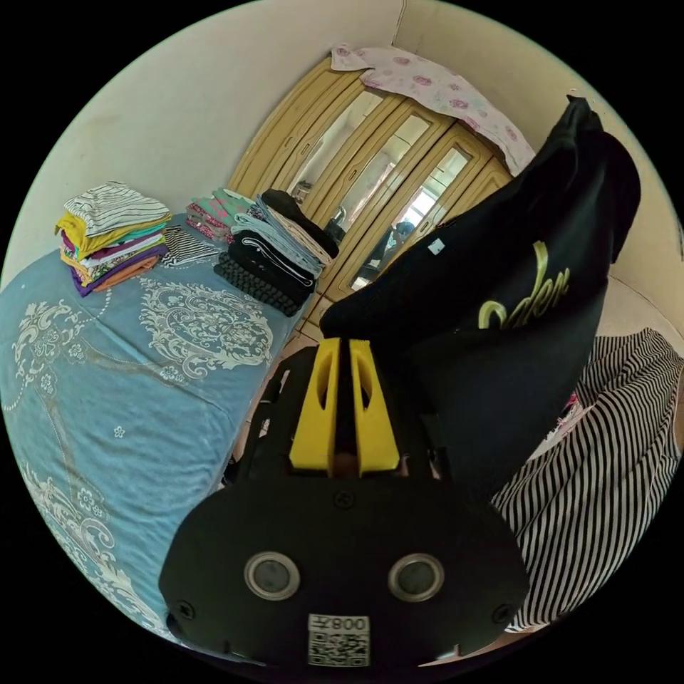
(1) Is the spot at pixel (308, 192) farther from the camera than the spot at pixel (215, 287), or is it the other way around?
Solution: the spot at pixel (308, 192)
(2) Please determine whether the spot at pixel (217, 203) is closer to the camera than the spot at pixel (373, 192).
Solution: yes
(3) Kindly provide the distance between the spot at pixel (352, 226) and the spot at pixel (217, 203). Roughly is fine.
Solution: roughly 102 cm
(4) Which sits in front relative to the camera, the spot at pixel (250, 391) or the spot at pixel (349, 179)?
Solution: the spot at pixel (250, 391)
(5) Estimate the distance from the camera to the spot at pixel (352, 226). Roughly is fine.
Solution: roughly 145 cm
